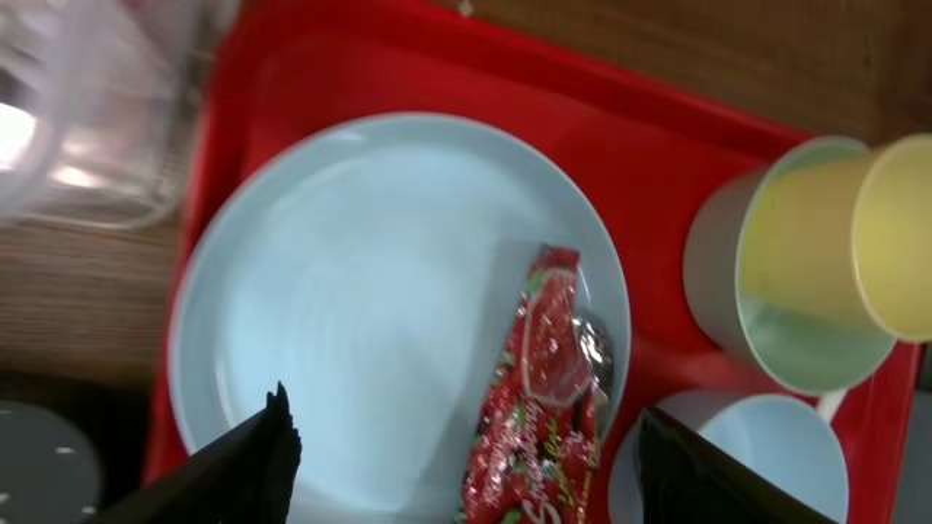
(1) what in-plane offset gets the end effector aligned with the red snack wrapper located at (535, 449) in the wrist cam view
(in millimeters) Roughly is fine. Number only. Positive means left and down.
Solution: -31, 91
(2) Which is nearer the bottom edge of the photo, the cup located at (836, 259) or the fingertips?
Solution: the fingertips
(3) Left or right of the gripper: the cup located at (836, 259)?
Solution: right
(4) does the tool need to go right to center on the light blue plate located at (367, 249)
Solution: no
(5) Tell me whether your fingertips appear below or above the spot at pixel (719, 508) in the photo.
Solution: above
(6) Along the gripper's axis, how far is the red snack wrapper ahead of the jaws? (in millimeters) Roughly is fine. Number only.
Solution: 79
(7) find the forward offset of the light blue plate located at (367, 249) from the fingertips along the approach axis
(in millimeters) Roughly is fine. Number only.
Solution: 110
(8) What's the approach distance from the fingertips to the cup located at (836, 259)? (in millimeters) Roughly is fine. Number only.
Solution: 82
